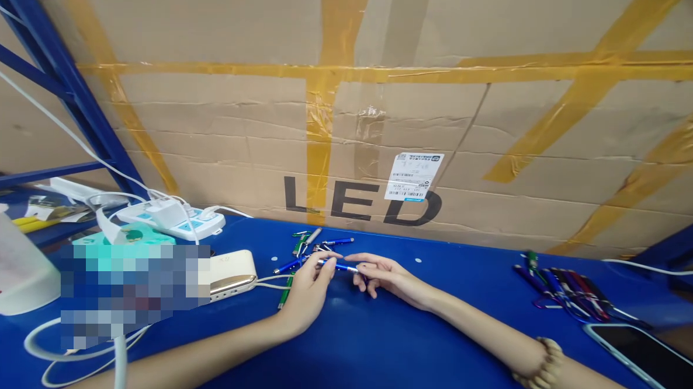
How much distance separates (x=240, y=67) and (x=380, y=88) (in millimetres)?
219

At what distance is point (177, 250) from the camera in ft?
0.930

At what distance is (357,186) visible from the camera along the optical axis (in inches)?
15.13

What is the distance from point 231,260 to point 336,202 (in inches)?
9.54

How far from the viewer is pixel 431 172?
0.351m

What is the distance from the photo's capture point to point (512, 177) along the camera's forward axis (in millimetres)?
351

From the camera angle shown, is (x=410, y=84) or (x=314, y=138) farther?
(x=314, y=138)

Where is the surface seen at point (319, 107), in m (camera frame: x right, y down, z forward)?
(-0.044, -0.185, 0.287)

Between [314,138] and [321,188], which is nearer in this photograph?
[314,138]

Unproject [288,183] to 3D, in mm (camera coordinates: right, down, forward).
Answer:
(-129, -32, 393)

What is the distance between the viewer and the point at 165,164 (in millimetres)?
374

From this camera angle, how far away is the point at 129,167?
369 mm

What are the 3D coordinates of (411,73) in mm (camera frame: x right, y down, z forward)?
(88, -223, 263)

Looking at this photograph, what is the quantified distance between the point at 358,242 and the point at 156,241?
1.252 feet

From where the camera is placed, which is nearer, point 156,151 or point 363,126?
point 363,126

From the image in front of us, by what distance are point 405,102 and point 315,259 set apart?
336 mm

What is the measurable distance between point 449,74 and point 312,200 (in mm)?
355

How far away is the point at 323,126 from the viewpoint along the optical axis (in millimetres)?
307

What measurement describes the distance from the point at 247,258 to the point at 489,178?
457 mm

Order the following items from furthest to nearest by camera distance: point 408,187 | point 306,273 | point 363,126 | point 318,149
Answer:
1. point 408,187
2. point 318,149
3. point 363,126
4. point 306,273

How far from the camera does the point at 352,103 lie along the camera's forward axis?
28.6cm

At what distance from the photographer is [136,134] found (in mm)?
326

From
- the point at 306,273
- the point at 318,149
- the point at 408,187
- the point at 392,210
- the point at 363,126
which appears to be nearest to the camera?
the point at 306,273
